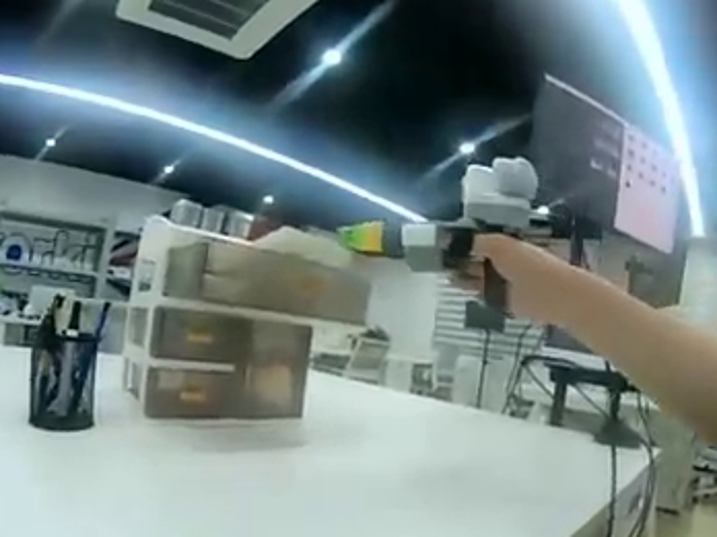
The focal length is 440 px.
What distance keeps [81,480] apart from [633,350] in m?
0.450

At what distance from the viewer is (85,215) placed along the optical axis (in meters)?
4.516

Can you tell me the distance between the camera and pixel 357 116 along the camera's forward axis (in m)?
3.684

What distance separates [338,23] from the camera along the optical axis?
8.366ft

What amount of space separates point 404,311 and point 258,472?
571.2cm

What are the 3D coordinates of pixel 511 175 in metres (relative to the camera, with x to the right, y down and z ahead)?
(0.139, -0.091, 0.383)

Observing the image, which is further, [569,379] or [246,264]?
[569,379]

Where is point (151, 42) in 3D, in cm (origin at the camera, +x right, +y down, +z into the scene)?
(-155.6, -176.0, 267.1)

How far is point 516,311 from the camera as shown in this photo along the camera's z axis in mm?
381

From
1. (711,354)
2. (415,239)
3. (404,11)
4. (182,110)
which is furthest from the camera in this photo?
(182,110)

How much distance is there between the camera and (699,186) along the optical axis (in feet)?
9.709

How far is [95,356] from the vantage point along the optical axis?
0.397 m

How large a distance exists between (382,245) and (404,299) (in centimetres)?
569.3

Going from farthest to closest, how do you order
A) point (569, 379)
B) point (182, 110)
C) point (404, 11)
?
point (182, 110), point (404, 11), point (569, 379)

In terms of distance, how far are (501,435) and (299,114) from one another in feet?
11.726

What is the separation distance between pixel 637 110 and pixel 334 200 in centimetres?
384.2

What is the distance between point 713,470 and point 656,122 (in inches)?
117.85

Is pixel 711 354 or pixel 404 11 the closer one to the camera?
pixel 711 354

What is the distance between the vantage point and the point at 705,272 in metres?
3.663

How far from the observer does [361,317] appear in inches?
20.43

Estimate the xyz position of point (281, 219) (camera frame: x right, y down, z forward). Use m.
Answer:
(-1.065, -0.701, 5.943)

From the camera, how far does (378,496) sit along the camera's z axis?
0.322 metres

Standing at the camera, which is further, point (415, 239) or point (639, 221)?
point (639, 221)
